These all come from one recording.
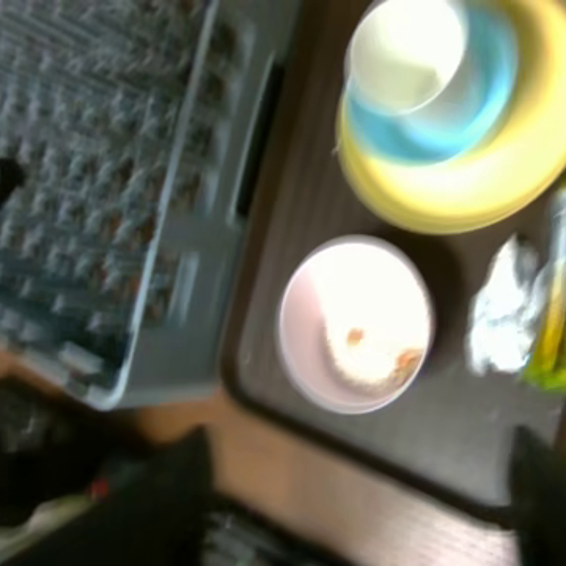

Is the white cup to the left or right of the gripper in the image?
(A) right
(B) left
(A)
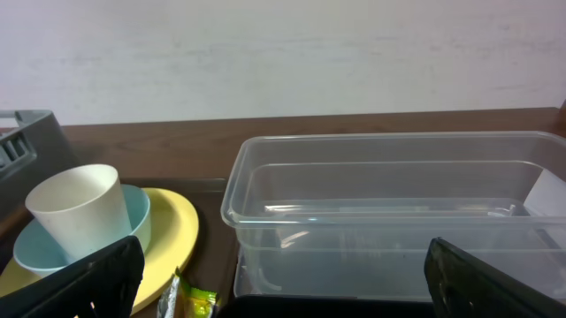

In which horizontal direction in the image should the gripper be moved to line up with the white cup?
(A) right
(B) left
(B)
